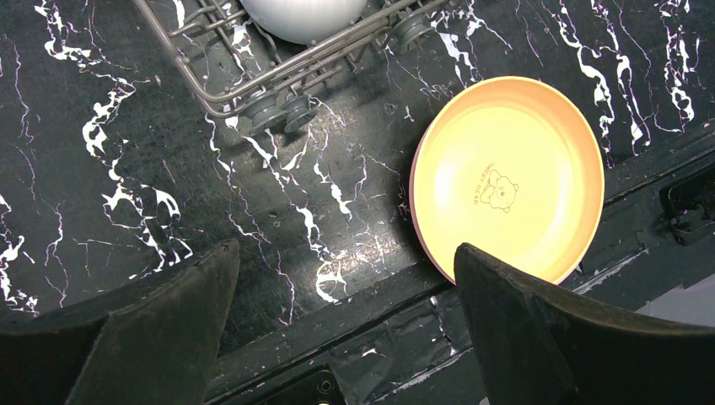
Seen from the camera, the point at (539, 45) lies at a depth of 38 cm.
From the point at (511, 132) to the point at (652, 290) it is 25 cm.
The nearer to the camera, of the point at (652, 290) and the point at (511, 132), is the point at (511, 132).
